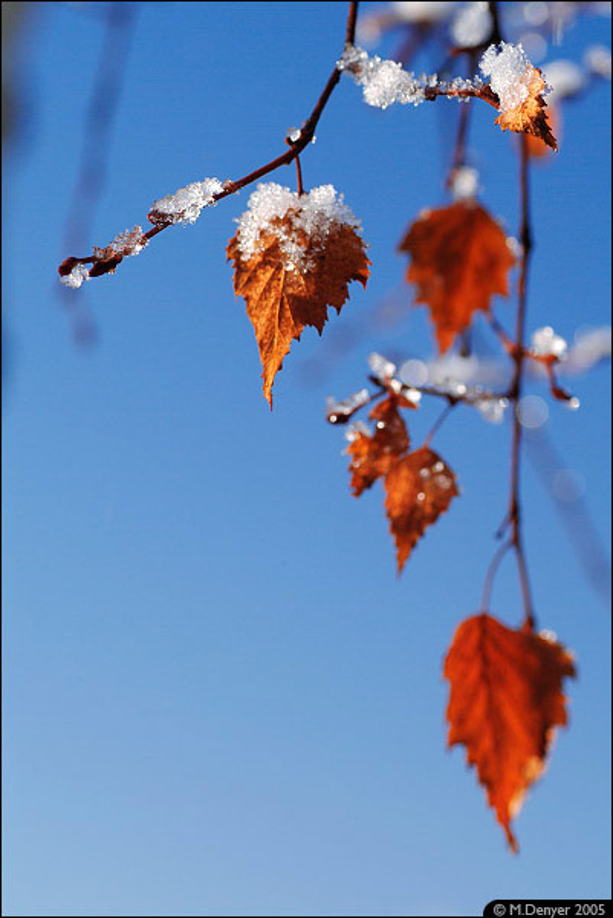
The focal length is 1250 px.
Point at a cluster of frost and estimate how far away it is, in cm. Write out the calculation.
Position in the image: (396, 80)
Endpoints: (337, 66), (477, 87)
Apparent size = √((477 − 337)² + (87 − 66)²) = 142 px
True size ≈ 2.5 cm
Depth = focal length × true size / apparent size = 1250 × 2.5 / 142 = 22.0 cm
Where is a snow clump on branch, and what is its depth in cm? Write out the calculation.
Position in the image: (185, 202)
Endpoints: (150, 219), (222, 184)
Apparent size = √((222 − 150)² + (219 − 184)²) = 80 px
True size ≈ 1.4 cm
Depth = focal length × true size / apparent size = 1250 × 1.4 / 80 = 21.9 cm
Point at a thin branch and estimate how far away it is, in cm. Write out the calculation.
Position in the image: (518, 387)
Endpoints: (523, 135), (528, 626)
Apparent size = √((528 − 523)² + (626 − 135)²) = 491 px
True size ≈ 8.3 cm
Depth = focal length × true size / apparent size = 1250 × 8.3 / 491 = 21.1 cm
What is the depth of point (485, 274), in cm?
18.6
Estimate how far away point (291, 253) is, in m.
0.227
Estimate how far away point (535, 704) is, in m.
0.208
